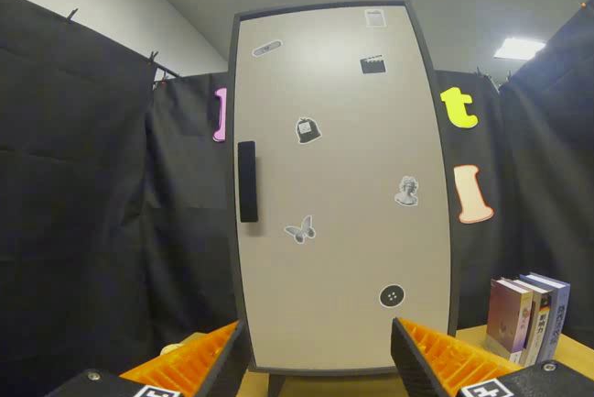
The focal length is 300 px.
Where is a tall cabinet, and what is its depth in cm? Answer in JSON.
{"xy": [338, 194], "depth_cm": 48.0}
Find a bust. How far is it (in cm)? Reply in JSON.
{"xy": [407, 192], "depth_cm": 47.8}
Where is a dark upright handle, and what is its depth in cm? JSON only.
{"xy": [248, 182], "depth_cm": 45.5}
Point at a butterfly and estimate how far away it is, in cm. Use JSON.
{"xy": [302, 231], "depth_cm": 47.7}
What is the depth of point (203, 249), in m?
1.065
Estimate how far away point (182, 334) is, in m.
0.998
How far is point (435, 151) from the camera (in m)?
0.480
